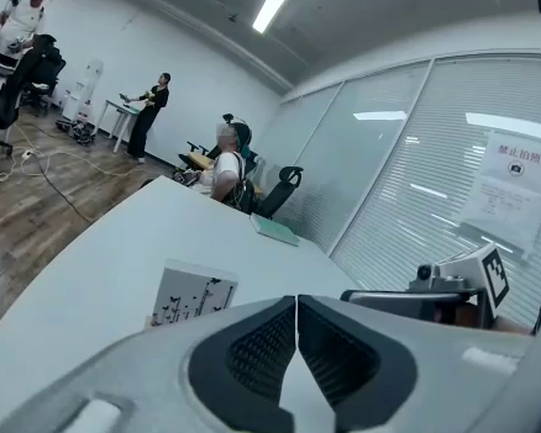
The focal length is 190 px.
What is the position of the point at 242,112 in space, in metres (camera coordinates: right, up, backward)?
(-0.621, 2.122, -3.548)

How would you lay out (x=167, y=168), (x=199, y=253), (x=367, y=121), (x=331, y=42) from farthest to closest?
(x=167, y=168) > (x=331, y=42) > (x=367, y=121) > (x=199, y=253)

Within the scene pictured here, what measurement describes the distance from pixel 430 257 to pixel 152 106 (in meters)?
3.950

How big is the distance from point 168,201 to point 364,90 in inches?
72.01

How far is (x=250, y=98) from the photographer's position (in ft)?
11.495

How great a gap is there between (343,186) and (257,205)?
2.137ft

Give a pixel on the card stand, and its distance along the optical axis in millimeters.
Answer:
(192, 296), 209 millimeters

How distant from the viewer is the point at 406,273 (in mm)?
680

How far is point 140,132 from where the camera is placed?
8.939 feet

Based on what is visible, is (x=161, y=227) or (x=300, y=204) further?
(x=300, y=204)

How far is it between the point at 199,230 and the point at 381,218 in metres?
0.869

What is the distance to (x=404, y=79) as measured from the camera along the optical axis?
1002mm

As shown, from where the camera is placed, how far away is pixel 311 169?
1.670 metres

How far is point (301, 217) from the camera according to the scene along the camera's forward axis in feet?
4.989

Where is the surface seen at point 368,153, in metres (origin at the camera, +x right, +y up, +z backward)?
(0.665, 0.433, -1.120)

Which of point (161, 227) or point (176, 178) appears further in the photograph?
point (176, 178)

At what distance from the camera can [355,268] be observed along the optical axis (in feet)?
3.040

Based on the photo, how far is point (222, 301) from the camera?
0.229 meters
